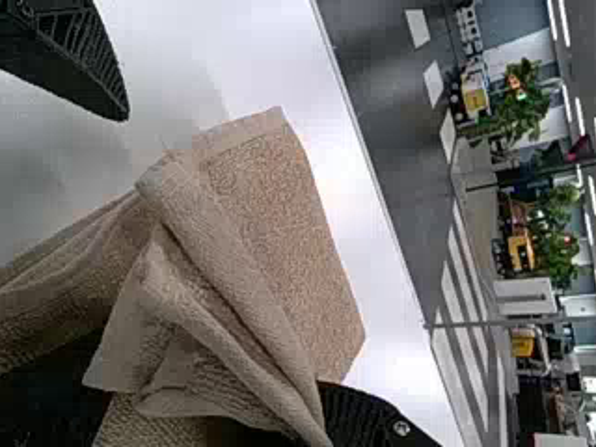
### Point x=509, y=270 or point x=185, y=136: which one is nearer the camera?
I'd say point x=185, y=136.

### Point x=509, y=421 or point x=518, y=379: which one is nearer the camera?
I'd say point x=509, y=421.

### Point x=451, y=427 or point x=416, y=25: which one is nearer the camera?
I'd say point x=451, y=427.

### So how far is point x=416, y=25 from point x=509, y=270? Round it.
Somewhere around 5.0 m.

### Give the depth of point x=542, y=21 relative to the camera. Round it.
Close to 10.3 m.

